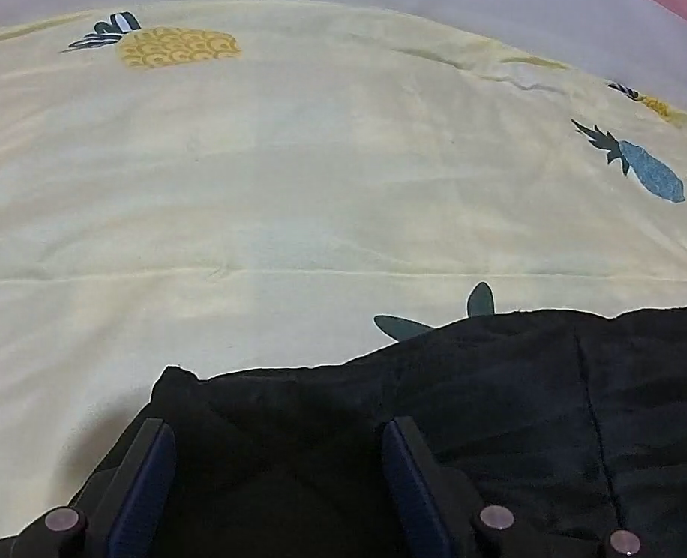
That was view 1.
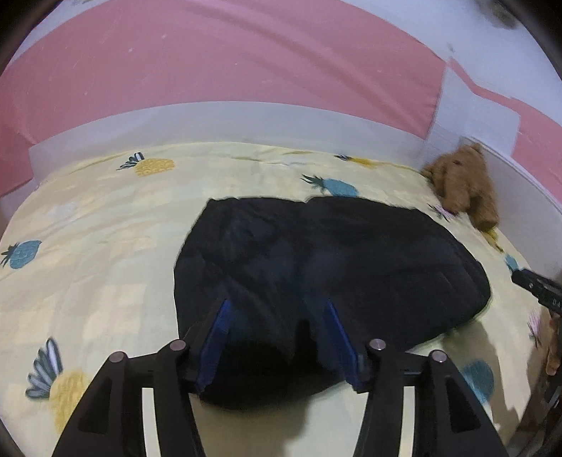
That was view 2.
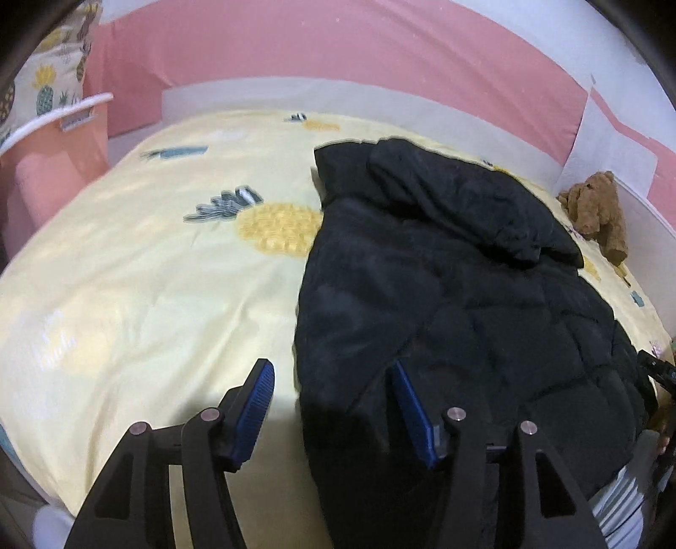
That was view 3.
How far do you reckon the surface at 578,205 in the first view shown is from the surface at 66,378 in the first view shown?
35.8cm
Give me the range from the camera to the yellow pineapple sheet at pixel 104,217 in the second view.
Roughly 33.6cm.
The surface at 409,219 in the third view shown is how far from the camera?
Roughly 26.7cm from the viewpoint.
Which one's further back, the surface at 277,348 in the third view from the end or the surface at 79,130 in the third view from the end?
The surface at 79,130 in the third view from the end, it's more distant.
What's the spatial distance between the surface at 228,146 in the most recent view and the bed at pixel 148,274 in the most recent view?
That's roughly 41.2cm.
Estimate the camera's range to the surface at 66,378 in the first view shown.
Around 15.7cm.
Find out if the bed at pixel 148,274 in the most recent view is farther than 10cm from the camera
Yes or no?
yes
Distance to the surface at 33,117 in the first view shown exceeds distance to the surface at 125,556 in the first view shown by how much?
Just about 20.8cm.
